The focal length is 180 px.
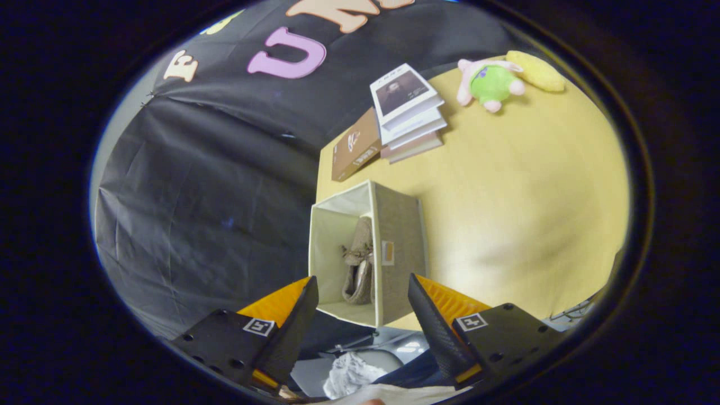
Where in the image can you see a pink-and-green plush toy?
[490, 83]

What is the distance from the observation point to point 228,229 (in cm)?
61.8

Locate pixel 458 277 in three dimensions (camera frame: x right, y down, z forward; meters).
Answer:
(0.181, 0.151, 0.303)

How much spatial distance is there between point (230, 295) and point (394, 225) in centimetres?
74.1

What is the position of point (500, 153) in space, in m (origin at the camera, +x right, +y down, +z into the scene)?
(0.287, -0.136, 0.293)

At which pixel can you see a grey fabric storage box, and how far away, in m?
(401, 247), 0.296 m

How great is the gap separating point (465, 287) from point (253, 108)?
1.144 m

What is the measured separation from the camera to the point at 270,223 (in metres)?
0.756

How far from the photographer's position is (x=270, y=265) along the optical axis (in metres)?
0.694

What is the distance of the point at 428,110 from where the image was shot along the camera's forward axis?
35.2cm

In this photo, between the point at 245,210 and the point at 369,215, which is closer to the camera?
the point at 369,215

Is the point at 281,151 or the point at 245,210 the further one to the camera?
the point at 281,151

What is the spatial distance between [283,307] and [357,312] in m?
0.260

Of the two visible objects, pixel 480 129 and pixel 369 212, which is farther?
pixel 369 212

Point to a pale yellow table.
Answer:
(522, 213)

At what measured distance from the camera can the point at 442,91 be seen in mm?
434

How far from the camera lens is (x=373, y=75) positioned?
58.0 cm

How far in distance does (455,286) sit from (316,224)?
33.7 centimetres

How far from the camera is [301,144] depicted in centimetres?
96.6

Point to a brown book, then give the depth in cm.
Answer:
(355, 147), 54.8 cm

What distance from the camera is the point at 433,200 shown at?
391mm
